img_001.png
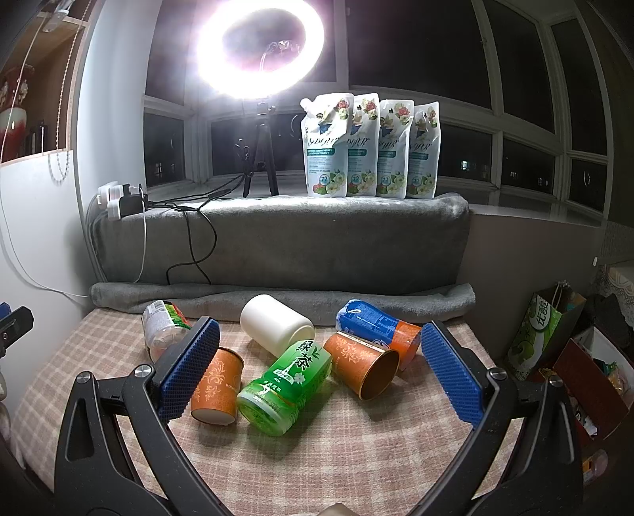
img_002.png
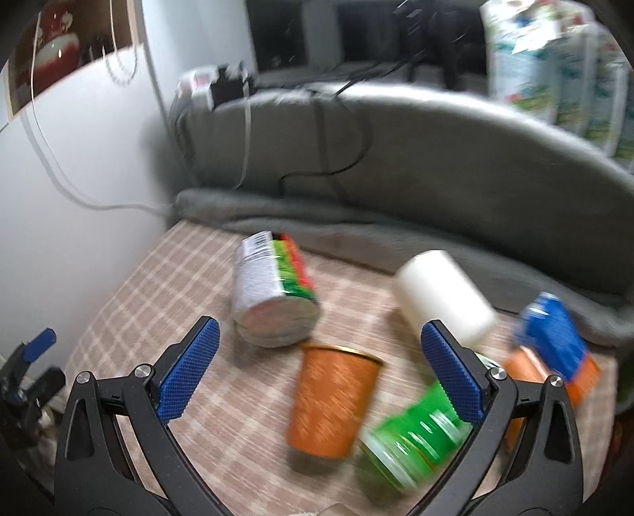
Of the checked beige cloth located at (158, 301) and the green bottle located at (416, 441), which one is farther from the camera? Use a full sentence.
Seen from the camera, of the green bottle located at (416, 441) and the checked beige cloth located at (158, 301) the further one is the checked beige cloth.
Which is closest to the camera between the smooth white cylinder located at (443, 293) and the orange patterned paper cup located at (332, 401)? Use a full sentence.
When the smooth white cylinder located at (443, 293) and the orange patterned paper cup located at (332, 401) are compared by distance to the camera, the closer is the orange patterned paper cup.
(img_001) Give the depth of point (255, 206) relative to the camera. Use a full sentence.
Point (255, 206) lies at roughly 39.6 cm from the camera.
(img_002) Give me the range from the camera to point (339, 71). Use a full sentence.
Along the camera's viewing axis, point (339, 71) is 83.7 cm out.
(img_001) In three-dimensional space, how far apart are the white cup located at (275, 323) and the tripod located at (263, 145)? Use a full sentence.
The actual distance between the white cup located at (275, 323) and the tripod located at (263, 145) is close to 33.8 cm.
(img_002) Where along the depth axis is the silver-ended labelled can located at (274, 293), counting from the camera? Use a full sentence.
The silver-ended labelled can located at (274, 293) sits 19.2 cm from the camera.
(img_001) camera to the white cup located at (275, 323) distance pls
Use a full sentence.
The white cup located at (275, 323) is at a depth of 31.6 cm.
